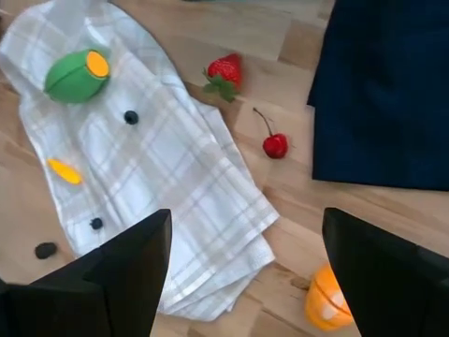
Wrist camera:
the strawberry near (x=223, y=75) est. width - 31 millimeters.
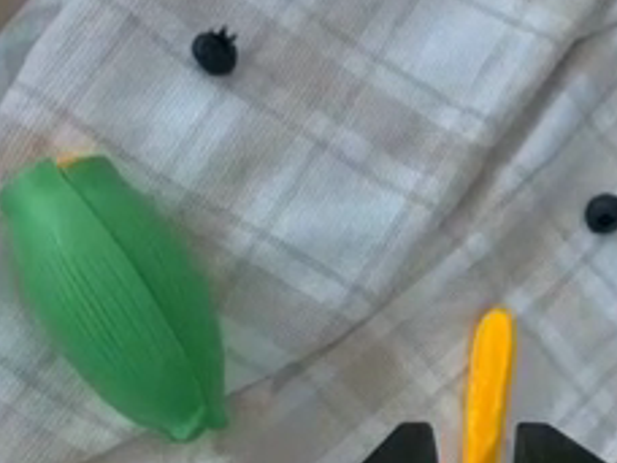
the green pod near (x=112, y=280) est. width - 45 millimeters.
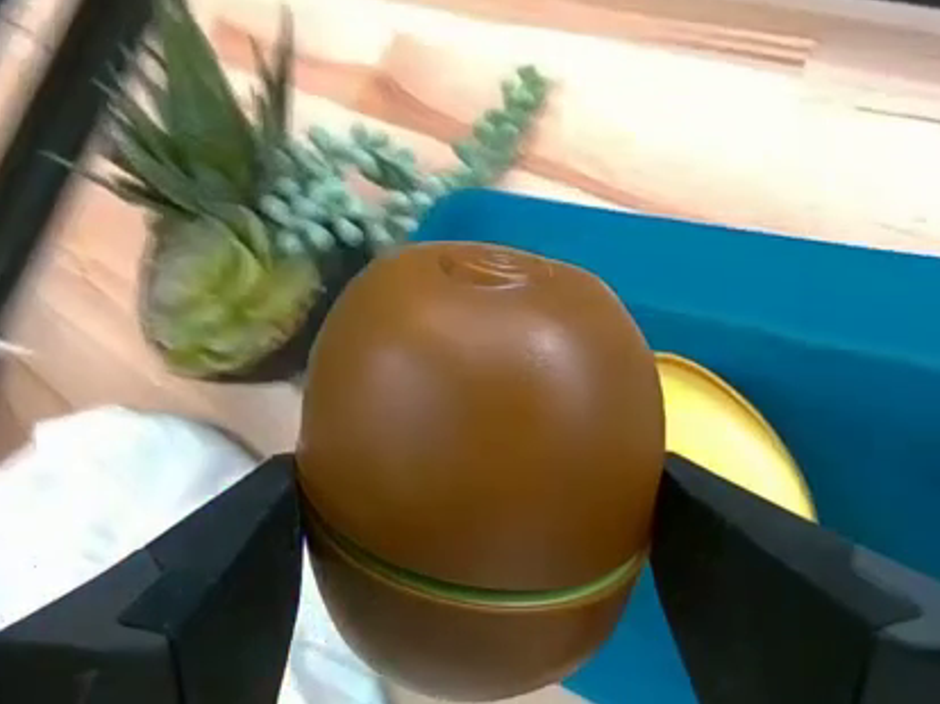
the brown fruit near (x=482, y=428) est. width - 45 millimeters.
